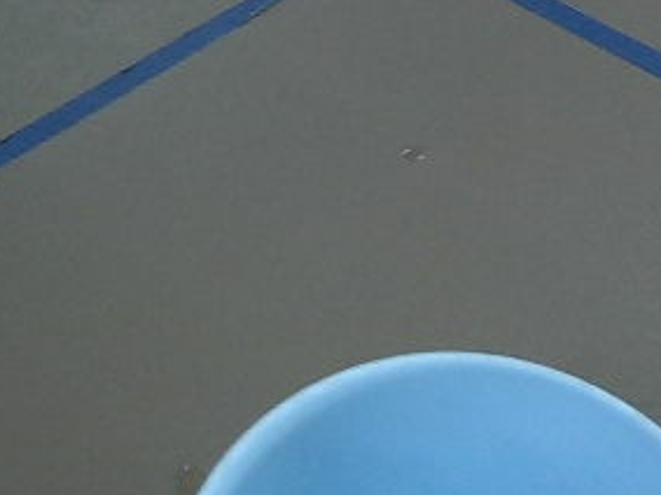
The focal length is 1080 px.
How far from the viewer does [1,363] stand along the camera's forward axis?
265mm

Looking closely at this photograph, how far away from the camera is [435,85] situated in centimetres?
32.4

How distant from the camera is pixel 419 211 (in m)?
0.291

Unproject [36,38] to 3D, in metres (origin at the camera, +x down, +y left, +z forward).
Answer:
(-0.068, 0.096, 0.350)

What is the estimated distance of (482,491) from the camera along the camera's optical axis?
0.174 m

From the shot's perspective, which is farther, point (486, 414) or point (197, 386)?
point (197, 386)

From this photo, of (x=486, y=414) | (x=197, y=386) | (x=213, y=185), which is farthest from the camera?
(x=213, y=185)

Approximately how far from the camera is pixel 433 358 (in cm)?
15.8

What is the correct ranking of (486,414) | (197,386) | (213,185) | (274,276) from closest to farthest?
(486,414), (197,386), (274,276), (213,185)

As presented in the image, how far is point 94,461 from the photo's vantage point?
0.805ft

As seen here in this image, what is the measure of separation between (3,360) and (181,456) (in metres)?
0.055

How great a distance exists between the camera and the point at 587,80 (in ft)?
1.057

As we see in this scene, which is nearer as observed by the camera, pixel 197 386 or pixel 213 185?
pixel 197 386

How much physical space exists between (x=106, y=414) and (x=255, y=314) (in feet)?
0.145

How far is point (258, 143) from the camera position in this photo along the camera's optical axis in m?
0.312

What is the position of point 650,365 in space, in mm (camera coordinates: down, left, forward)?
(28, -75, 255)

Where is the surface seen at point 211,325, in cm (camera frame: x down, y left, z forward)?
(2.0, 3.0, 26.9)

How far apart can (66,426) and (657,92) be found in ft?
0.628

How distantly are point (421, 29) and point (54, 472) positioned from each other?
180mm

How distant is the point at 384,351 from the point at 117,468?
68 millimetres

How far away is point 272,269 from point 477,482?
11.8cm

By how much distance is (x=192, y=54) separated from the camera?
0.340 metres

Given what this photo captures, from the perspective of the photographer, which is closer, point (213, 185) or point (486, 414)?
point (486, 414)
